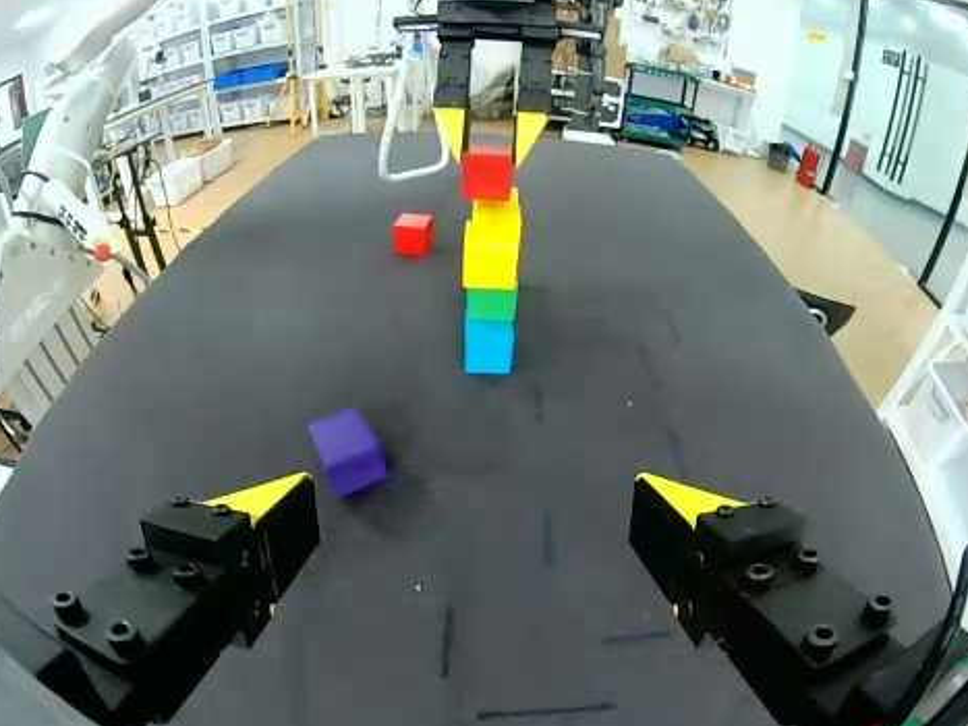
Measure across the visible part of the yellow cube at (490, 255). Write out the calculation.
Actual size: about 3.0 cm
Edges: (465, 254), (519, 257)
Apparent size = sqrt((519 - 465)^2 + (257 - 254)^2) = 54 px
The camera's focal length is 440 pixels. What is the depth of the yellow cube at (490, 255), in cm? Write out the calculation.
Distance from the camera = focal length * actual size / apparent size = 440 * 3.0 / 54 = 24.4 cm
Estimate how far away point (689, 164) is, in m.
3.071
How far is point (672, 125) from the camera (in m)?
3.346
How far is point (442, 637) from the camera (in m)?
0.153
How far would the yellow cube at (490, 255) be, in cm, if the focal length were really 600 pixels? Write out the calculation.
Distance from the camera = focal length * actual size / apparent size = 600 * 3.0 / 54 = 33.3 cm
